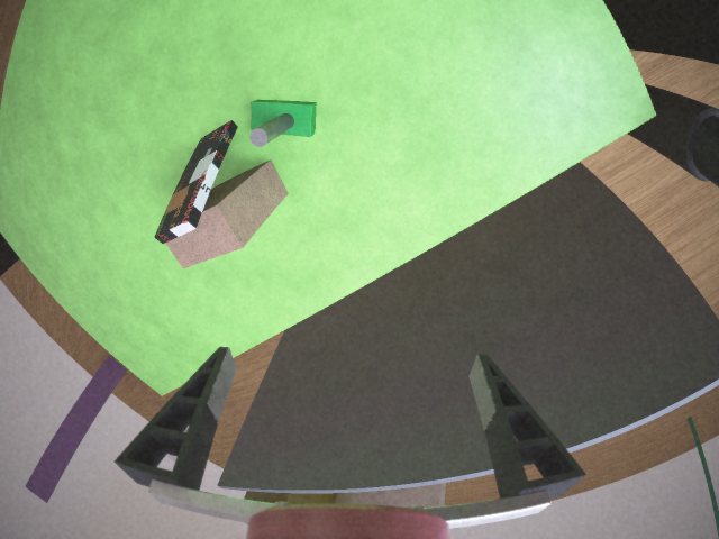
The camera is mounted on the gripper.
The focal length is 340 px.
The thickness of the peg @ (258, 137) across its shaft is 1.7 cm.
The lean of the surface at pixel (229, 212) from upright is 1 deg.
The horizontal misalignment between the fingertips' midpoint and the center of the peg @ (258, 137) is 12.5 cm.
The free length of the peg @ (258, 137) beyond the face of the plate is 6.5 cm.
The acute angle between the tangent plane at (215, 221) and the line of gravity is 90 deg.
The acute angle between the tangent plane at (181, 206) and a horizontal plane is 67 deg.
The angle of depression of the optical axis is 52 deg.
